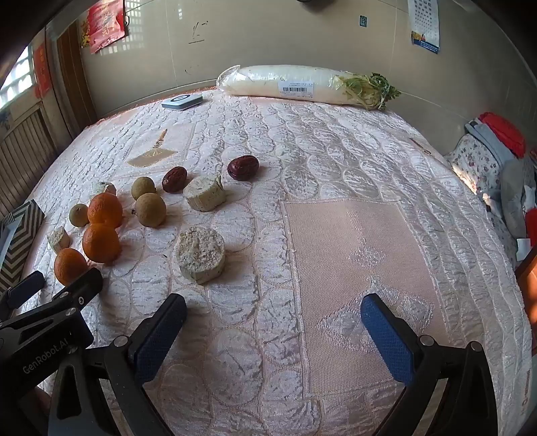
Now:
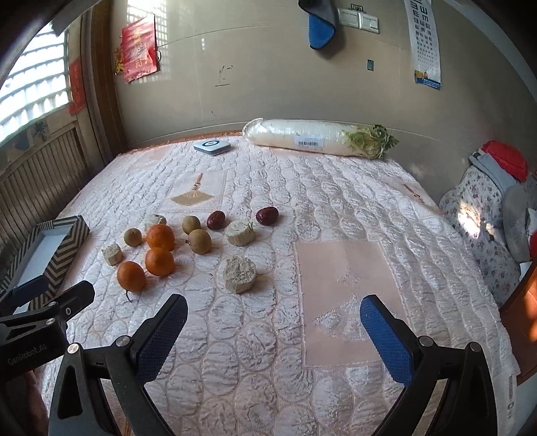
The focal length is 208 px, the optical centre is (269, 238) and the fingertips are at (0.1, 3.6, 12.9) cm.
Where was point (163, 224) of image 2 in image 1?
[109, 193]
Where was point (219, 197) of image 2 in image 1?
[183, 151]
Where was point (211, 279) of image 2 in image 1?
[164, 263]
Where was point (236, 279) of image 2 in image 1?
[194, 264]
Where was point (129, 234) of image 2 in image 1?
[74, 212]
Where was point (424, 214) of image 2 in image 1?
[440, 172]
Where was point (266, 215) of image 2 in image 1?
[242, 166]
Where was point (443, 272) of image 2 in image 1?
[471, 246]
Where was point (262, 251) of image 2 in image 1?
[236, 216]
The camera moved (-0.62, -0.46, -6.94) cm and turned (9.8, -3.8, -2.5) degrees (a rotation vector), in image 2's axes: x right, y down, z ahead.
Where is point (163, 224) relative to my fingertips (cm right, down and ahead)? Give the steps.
In image 1: (109, 193)
Lens distortion: too large to triangulate
Estimated depth ≈ 21.7 cm
Right of the camera ≈ -12.2 cm
Down from the camera ≈ -1.6 cm
From the fingertips = (right, down, depth) - fingertips = (-12.2, -1.6, 21.7) - (0.1, 3.6, 12.9) = (-12.3, -5.2, 8.8) cm
Between the fingers? no
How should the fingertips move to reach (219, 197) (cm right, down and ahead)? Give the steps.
In image 1: (183, 151)
Lens distortion: too large to triangulate
Estimated depth ≈ 30.2 cm
Right of the camera ≈ -7.6 cm
Down from the camera ≈ -6.2 cm
From the fingertips = (right, down, depth) - fingertips = (-7.6, -6.2, 30.2) - (0.1, 3.6, 12.9) = (-7.7, -9.8, 17.3) cm
Between the fingers? no
